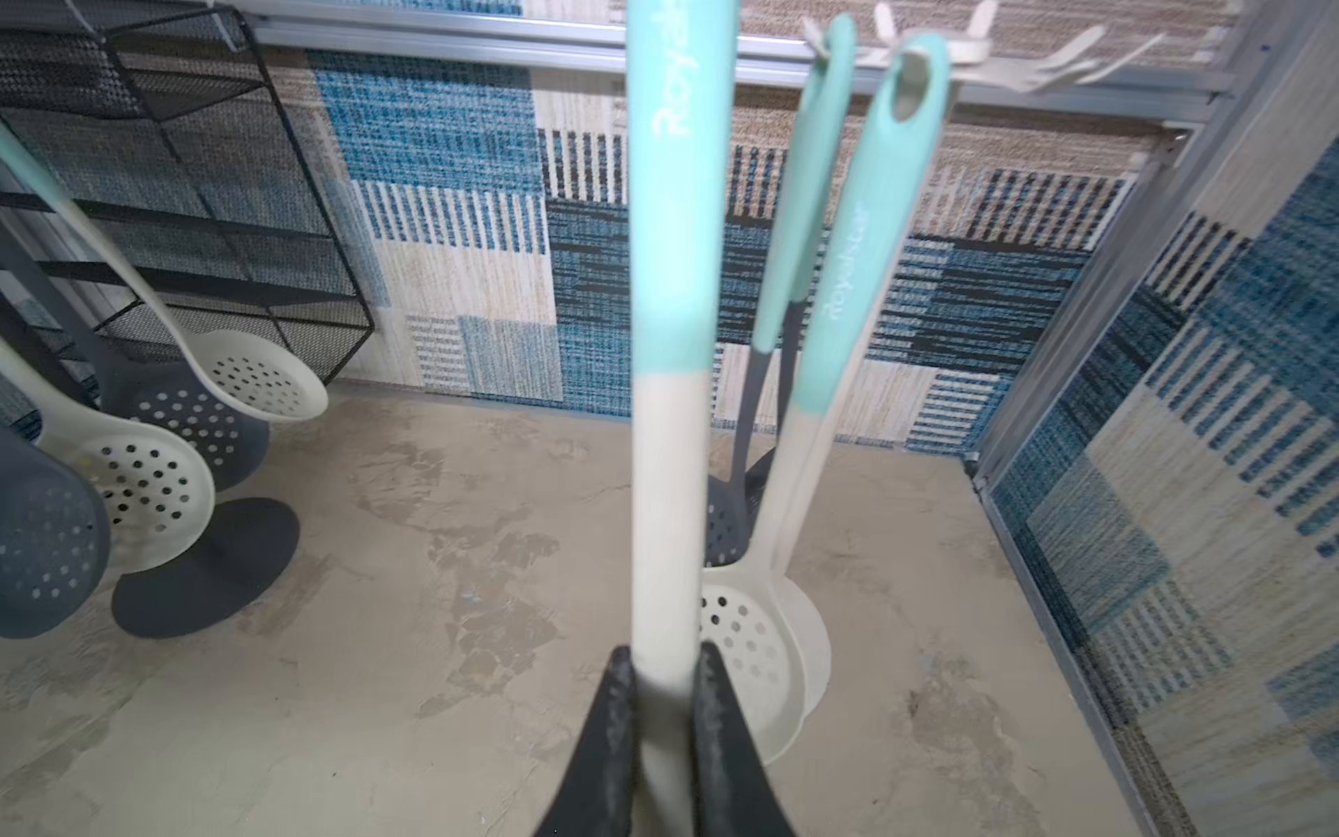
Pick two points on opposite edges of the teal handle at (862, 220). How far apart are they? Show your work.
Real size ≈ 2.1 cm
Edges: (837, 212), (904, 234)
Size in the image = √((904 - 837)² + (234 - 212)²) = 71 px
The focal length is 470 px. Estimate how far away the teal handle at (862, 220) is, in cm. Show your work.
Distance = focal length · real size / size in the image = 470 · 2.1 / 71 = 13.9 cm
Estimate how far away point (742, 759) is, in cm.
6.7
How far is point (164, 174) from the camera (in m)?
0.53
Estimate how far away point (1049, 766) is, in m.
0.37
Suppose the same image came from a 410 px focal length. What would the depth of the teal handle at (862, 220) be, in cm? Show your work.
Distance = focal length · real size / size in the image = 410 · 2.1 / 71 = 12.1 cm
